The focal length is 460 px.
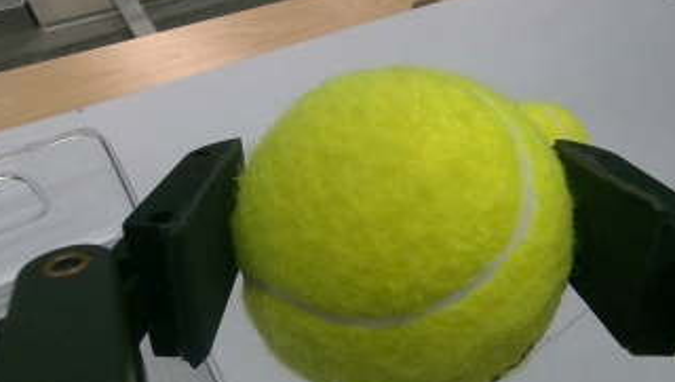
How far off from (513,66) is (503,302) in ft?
1.189

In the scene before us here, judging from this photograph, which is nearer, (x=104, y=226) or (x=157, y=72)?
(x=104, y=226)

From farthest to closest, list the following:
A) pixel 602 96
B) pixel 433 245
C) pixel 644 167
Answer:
pixel 602 96 > pixel 644 167 > pixel 433 245

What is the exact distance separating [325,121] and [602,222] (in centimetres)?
5.7

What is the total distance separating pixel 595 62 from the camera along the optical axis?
15.91 inches

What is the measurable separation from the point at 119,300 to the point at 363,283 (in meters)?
0.037

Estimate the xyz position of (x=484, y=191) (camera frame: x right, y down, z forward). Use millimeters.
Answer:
(25, 0, 76)

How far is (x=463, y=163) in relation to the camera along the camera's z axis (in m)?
0.077

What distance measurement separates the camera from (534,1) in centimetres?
46.7

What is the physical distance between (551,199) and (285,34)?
0.405 meters

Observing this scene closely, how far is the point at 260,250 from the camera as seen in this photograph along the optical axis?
0.087m

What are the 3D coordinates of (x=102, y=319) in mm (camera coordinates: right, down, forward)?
(-32, 18, 64)

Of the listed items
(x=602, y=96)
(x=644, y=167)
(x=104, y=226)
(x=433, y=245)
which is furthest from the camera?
(x=602, y=96)

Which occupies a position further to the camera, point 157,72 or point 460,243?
point 157,72

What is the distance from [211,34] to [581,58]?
340mm

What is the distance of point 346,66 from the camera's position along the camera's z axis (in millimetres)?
379

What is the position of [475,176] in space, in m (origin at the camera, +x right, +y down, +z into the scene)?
(0.024, -0.002, 0.077)

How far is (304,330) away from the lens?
81 millimetres

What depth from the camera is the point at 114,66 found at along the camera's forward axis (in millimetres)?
403

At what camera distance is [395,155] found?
0.078 meters

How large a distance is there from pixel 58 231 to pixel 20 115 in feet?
0.486

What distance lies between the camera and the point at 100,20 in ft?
5.353
